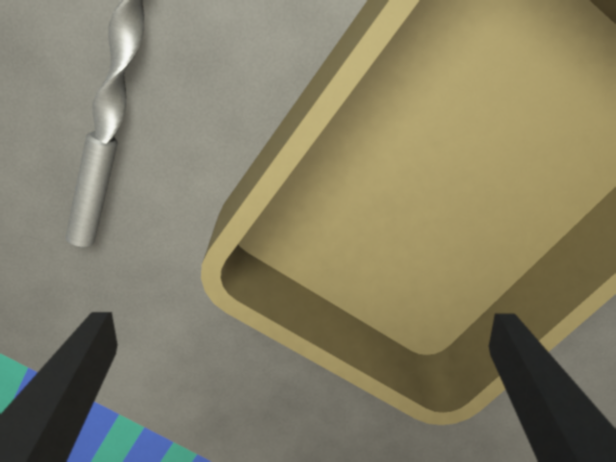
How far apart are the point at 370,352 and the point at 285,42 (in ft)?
0.351

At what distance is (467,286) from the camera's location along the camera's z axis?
0.668 ft

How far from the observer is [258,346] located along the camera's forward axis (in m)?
0.220

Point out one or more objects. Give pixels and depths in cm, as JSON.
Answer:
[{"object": "tray", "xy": [432, 197], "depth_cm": 18.8}]

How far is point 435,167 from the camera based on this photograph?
18.3 centimetres

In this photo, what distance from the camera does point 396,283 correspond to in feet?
0.667

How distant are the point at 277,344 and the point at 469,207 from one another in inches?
3.54

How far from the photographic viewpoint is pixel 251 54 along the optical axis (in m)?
0.169

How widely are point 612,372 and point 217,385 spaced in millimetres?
160

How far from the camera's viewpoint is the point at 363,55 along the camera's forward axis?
0.137m

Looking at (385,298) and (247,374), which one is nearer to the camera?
(385,298)

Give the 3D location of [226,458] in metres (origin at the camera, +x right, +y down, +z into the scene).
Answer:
(-0.036, 0.101, 0.249)

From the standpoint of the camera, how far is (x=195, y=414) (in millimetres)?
237

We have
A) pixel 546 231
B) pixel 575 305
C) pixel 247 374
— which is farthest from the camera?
pixel 247 374

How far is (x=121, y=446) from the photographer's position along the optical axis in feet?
0.809

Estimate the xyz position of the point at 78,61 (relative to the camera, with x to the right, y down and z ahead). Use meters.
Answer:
(-0.070, -0.052, 0.171)

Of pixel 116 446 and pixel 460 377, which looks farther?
pixel 116 446

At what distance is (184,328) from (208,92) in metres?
0.093
